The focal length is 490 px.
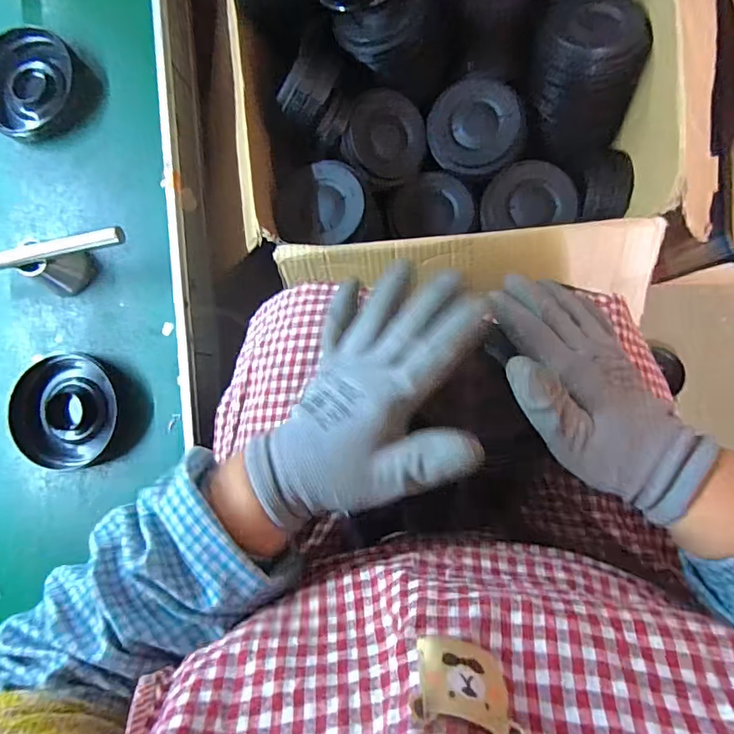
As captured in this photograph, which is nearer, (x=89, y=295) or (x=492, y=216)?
(x=89, y=295)

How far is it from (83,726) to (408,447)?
0.709ft

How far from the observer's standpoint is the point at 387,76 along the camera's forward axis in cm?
61.3

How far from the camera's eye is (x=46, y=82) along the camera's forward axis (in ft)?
1.750

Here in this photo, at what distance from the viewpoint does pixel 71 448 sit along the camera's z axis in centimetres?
52.3

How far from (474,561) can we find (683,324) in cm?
121.0

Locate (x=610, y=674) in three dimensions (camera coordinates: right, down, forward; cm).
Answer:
(9.9, 12.4, 21.0)

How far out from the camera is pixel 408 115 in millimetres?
638

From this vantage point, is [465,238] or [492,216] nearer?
[465,238]

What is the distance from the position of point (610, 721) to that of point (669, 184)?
50.6 cm

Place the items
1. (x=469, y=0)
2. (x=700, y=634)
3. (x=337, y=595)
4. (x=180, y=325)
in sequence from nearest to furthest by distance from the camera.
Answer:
(x=700, y=634) < (x=337, y=595) < (x=180, y=325) < (x=469, y=0)

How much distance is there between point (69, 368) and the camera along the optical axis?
1.739 feet

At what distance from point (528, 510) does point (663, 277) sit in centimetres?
90.5

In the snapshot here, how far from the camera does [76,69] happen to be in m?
0.533

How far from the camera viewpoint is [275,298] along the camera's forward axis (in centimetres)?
44.7

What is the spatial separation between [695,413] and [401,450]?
4.254 ft

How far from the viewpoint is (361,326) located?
1.014 ft

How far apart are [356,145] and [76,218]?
1.149 ft

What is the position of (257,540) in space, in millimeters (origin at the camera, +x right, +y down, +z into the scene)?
(-60, 94, 269)

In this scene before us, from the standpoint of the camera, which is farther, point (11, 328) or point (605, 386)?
point (11, 328)

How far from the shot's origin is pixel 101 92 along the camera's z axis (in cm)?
53.7

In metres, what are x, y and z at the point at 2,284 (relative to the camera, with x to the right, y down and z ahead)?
(-0.410, -0.094, 0.534)

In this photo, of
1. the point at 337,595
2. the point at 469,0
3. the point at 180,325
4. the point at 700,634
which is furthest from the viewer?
the point at 469,0
